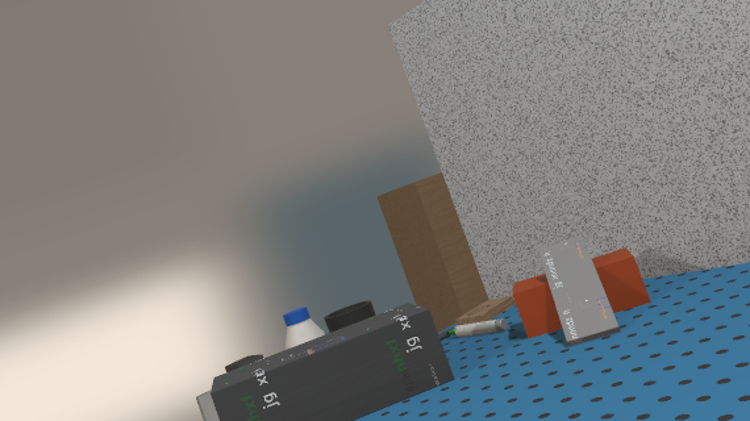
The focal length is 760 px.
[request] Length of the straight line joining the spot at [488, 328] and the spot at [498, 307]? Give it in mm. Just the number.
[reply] 108
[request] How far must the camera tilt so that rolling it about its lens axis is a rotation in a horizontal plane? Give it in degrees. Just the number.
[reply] 90
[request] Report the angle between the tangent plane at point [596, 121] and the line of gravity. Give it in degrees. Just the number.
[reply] 0
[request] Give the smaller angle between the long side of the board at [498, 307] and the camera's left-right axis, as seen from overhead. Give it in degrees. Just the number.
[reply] 48
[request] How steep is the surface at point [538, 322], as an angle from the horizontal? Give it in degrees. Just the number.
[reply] 90
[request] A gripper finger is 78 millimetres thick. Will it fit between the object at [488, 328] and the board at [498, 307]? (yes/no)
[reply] no
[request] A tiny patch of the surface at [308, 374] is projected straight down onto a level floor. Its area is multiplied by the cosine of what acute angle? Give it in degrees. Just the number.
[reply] 90
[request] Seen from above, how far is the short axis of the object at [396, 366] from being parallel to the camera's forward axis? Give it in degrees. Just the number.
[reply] 11
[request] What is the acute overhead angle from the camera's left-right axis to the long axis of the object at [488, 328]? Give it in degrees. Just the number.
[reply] 46
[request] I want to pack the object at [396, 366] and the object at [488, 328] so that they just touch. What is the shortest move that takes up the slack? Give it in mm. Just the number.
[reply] 99
